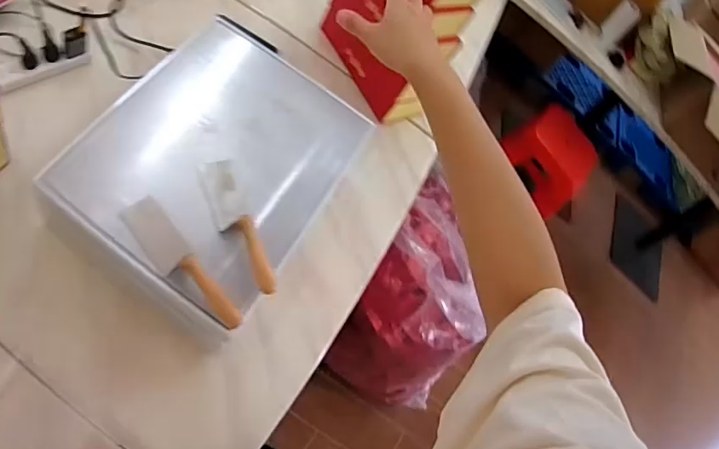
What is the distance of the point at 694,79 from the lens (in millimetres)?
1500

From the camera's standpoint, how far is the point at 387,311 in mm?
1166

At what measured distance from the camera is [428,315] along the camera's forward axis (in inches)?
43.78

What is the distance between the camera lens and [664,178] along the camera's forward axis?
254.5cm

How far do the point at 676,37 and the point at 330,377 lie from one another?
4.990 feet

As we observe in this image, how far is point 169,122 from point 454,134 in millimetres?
421

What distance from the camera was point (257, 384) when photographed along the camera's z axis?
70.9 centimetres

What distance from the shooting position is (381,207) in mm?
916

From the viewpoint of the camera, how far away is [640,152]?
2.548m

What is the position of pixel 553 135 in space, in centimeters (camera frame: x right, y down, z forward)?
(71.2, -29.1, 178.1)

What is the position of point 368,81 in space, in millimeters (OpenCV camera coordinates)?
(24, -272, 993)

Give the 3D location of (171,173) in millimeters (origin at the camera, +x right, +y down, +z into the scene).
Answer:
(-237, -64, 632)

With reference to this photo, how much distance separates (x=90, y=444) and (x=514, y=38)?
6.758 feet

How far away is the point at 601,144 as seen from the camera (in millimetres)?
2498

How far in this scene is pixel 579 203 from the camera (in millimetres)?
2395
